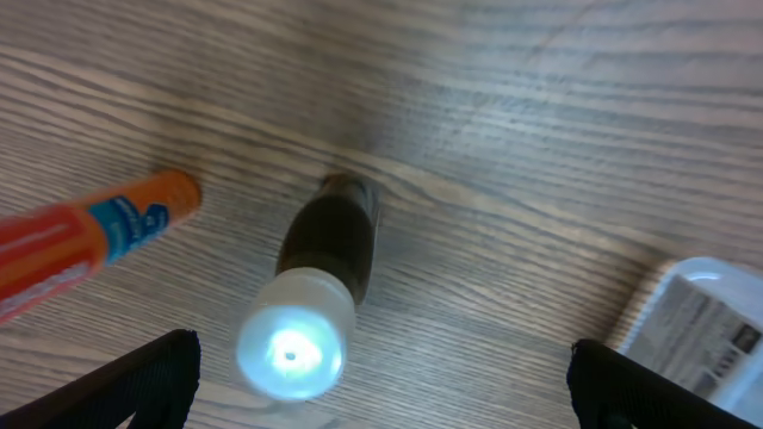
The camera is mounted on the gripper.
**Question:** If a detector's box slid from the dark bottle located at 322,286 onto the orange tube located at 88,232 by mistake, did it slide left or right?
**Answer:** left

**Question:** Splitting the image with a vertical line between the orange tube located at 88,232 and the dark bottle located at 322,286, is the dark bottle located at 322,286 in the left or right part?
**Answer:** right

